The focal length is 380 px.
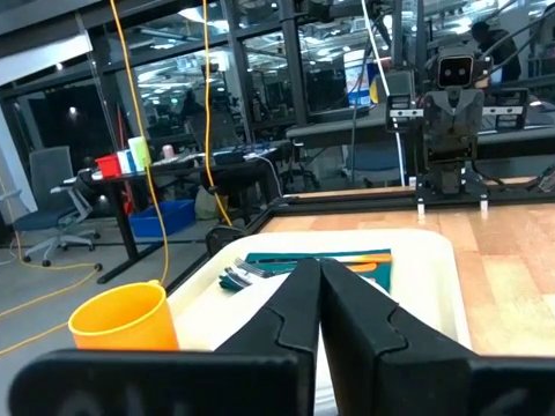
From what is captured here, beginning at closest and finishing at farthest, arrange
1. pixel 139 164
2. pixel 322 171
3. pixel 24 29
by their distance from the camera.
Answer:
pixel 139 164, pixel 322 171, pixel 24 29

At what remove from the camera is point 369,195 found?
0.796 m

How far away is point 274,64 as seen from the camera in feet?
11.480

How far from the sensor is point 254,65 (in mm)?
3536

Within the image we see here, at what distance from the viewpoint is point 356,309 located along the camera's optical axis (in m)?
0.073

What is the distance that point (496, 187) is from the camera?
0.703 m

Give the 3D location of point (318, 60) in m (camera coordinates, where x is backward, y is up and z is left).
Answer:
(-2.941, 1.152, -0.319)

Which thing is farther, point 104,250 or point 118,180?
point 104,250

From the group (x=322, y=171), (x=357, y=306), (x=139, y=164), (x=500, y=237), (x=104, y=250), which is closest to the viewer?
(x=357, y=306)

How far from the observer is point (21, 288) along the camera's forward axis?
2843mm

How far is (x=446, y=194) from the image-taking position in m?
0.710

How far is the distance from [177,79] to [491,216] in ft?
12.170

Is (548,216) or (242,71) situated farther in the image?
(242,71)

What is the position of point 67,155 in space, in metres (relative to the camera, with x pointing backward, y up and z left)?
(-3.332, 0.473, 1.888)

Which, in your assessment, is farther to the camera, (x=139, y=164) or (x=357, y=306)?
(x=139, y=164)

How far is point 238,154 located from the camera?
211.0 cm

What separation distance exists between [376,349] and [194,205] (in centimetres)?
360.3

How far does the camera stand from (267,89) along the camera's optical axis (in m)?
3.546

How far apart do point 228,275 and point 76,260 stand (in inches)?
127.21

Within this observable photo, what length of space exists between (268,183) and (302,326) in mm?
2038

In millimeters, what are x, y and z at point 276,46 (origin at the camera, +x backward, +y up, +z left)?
(-3482, 1494, 7)

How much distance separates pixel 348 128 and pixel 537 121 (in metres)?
0.504

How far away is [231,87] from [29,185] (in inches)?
100.73
